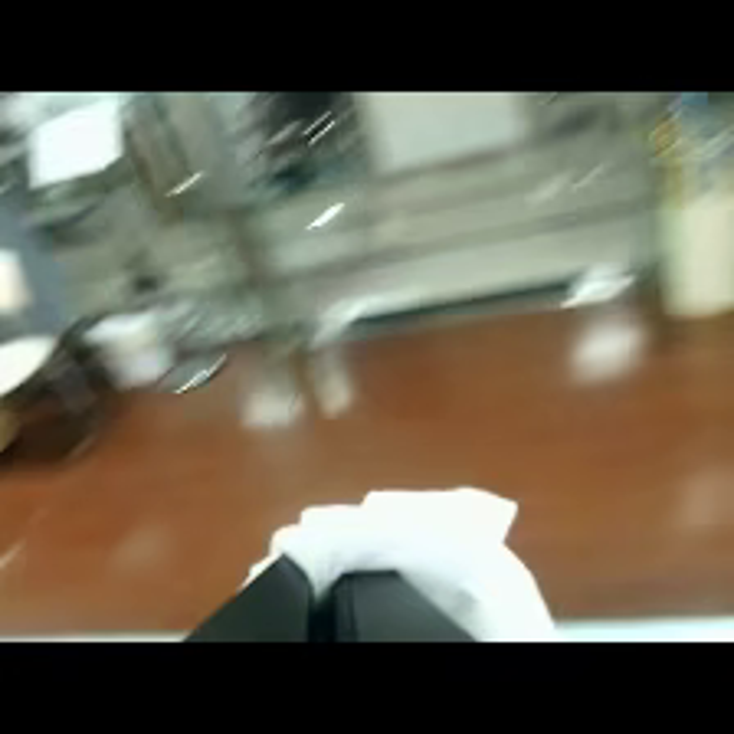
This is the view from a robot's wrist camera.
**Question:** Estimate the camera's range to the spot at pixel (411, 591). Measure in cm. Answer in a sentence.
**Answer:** The spot at pixel (411, 591) has a depth from the camera of 15.3 centimetres.

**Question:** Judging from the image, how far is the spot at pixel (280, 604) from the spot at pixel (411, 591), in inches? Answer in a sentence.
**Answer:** A straight line from the spot at pixel (280, 604) to the spot at pixel (411, 591) would be 1.1 inches long.

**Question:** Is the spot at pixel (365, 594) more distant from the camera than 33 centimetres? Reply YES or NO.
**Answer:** NO.

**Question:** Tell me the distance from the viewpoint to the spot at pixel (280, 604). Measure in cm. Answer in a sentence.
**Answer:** From the lens, the spot at pixel (280, 604) is about 14.7 centimetres away.

